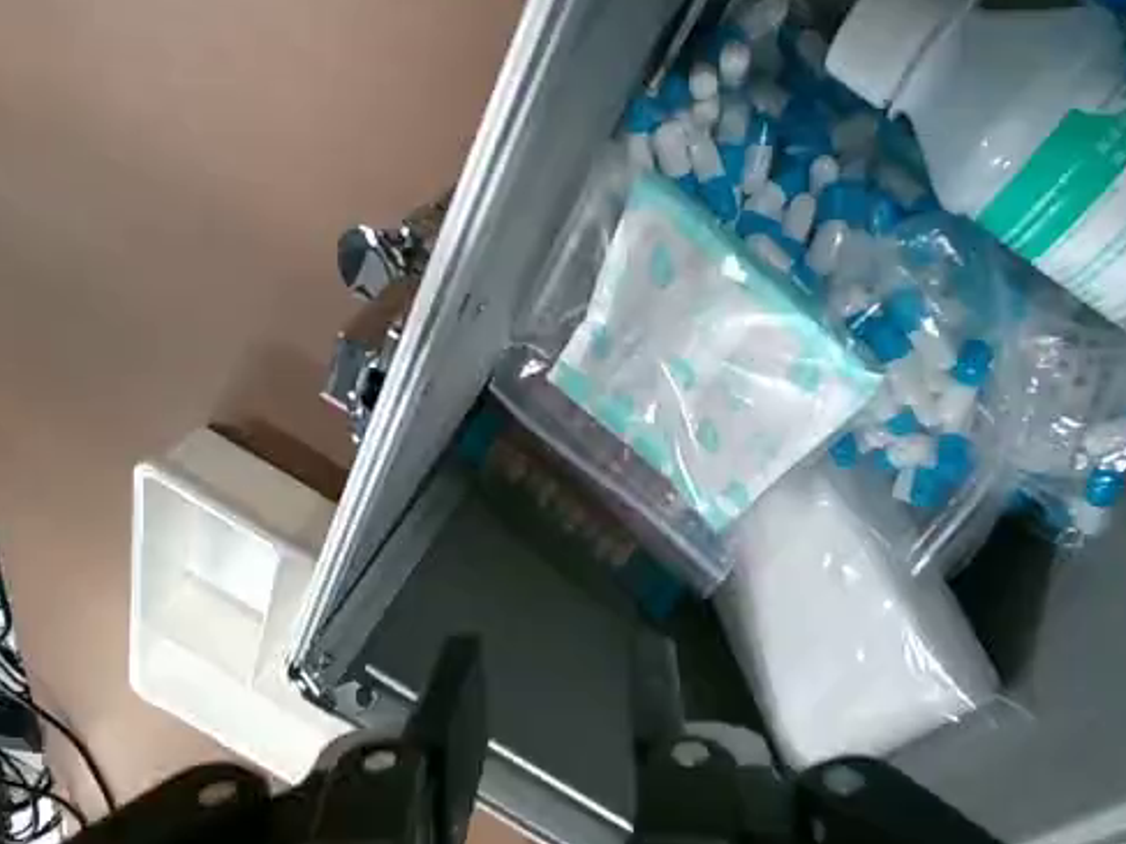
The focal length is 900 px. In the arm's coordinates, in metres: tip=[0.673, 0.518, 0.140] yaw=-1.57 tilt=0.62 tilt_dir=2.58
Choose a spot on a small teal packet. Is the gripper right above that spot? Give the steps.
Small teal packet: pixel (708, 348)
Spot straight below the gripper: (684, 417)
Gap right in the image ≈ 0.004 m
Gap up in the image ≈ 0.019 m
Image right, in the arm's axes = (cos(yaw), sin(yaw)) = (cos(-1.57), sin(-1.57)) = (0.001, -1.000)
Image up, in the arm's axes = (-sin(yaw), cos(yaw)) = (1.000, 0.001)
Move = gap right * image right + gap up * image up = 0.004 * (0.001, -1.000) + 0.019 * (1.000, 0.001) = (0.019, -0.004) m
New position = tip + move = (0.673, 0.518) + (0.019, -0.004) = (0.692, 0.514) m
Distance to move = sqrt(0.019^2 + (-0.004)^2) = 0.019 m
Lined up (within 0.02 m)? 0.019 < 0.02, so yes
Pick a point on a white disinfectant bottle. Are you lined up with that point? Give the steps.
White disinfectant bottle: pixel (1069, 151)
Spot straight below the gripper: (684, 417)
Gap right in the image ≈ 0.066 m
Gap up in the image ≈ 0.071 m
Image right, in the arm's axes = (cos(yaw), sin(yaw)) = (cos(-1.57), sin(-1.57)) = (0.001, -1.000)
Image up, in the arm's axes = (-sin(yaw), cos(yaw)) = (1.000, 0.001)
Move = gap right * image right + gap up * image up = 0.066 * (0.001, -1.000) + 0.071 * (1.000, 0.001) = (0.071, -0.066) m
New position = tip + move = (0.673, 0.518) + (0.071, -0.066) = (0.744, 0.452) m
Distance to move = sqrt(0.071^2 + (-0.066)^2) = 0.097 m
Lined up (within 0.02 m)? 0.097 >= 0.02, so no
